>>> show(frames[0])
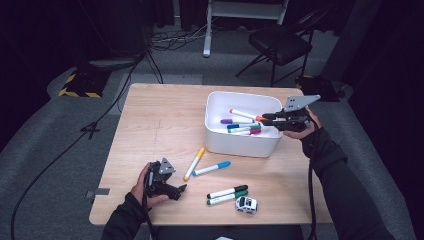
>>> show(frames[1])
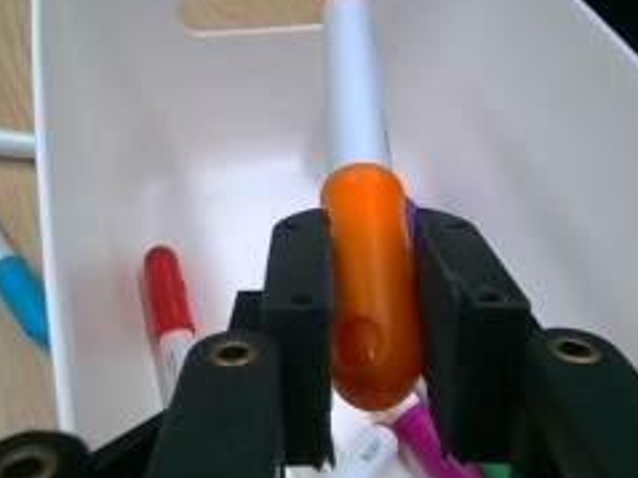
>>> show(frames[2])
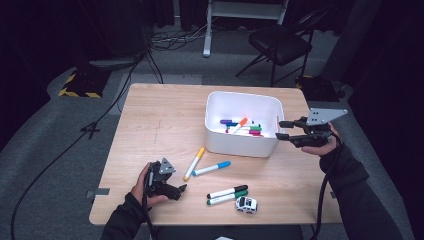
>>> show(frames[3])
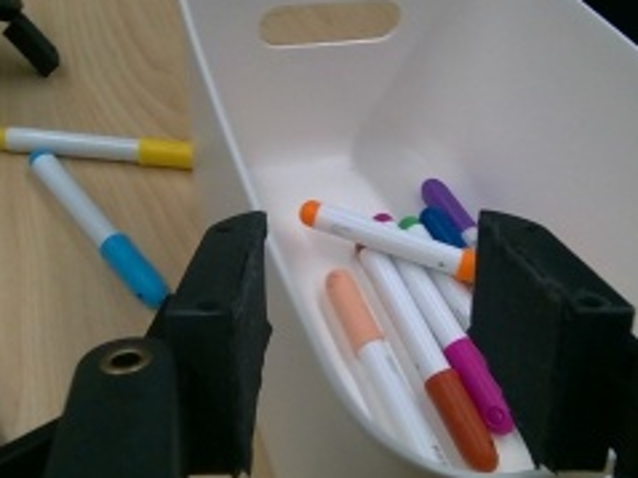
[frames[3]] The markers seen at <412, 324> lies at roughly 30.4 cm from the camera.
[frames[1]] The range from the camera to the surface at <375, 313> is 9.9 cm.
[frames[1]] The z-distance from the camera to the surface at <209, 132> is 30.2 cm.
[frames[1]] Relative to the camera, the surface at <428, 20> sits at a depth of 27.2 cm.
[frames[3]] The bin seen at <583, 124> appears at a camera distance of 27.5 cm.
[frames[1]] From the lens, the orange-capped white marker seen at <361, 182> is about 13.6 cm away.
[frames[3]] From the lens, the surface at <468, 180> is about 36.3 cm away.
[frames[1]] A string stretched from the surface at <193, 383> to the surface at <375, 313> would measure 4.1 cm.
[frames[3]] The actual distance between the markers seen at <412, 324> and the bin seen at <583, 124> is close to 13.0 cm.
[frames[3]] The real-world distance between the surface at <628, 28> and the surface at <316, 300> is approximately 153.6 cm.
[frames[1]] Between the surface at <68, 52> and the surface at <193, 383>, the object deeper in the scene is the surface at <68, 52>.
